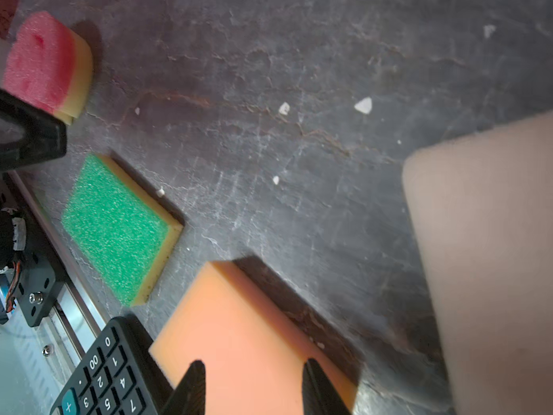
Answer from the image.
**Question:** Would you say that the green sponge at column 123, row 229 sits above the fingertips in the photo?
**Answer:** Yes.

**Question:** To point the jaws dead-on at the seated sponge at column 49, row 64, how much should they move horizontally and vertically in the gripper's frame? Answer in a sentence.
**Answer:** It's 0.184 m left and 0.100 m up.

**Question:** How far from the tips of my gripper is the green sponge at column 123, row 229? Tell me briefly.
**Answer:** approx 0.157 m

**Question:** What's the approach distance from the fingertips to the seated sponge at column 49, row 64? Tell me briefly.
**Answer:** 0.227 m or so.

